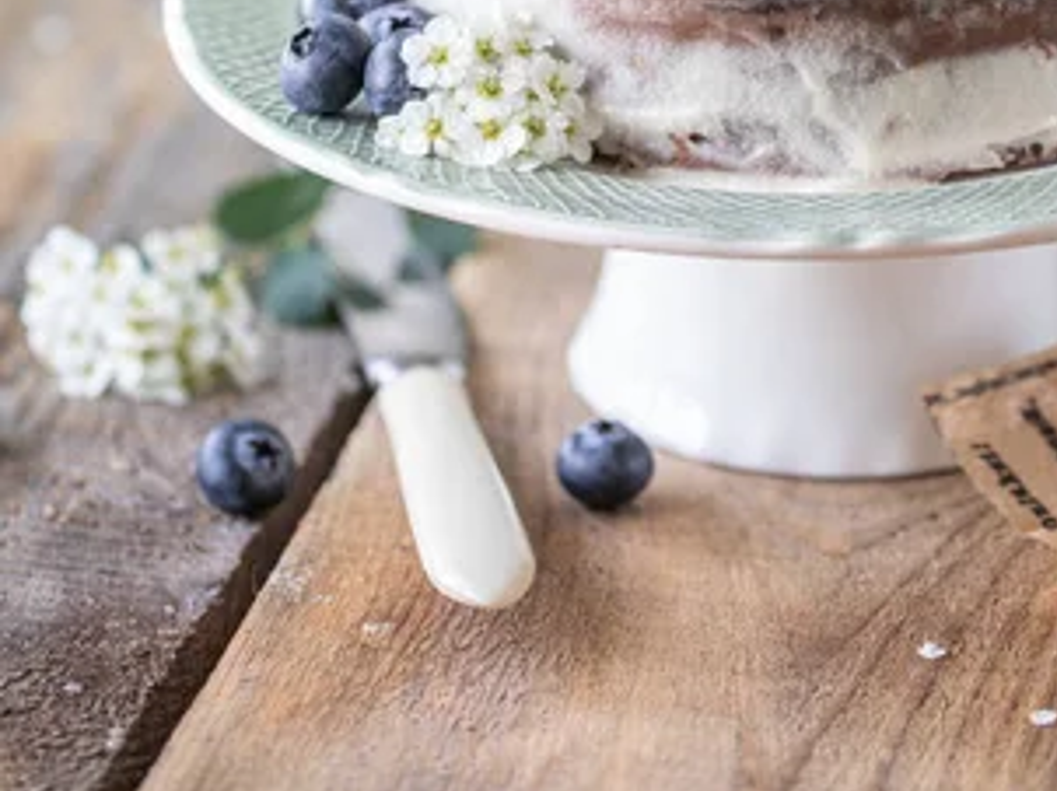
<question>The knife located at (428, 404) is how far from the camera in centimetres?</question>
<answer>80.3</answer>
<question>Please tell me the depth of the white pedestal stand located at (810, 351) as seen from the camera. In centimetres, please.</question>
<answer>80.0</answer>
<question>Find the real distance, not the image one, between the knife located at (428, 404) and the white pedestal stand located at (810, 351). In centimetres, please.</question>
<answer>7.2</answer>
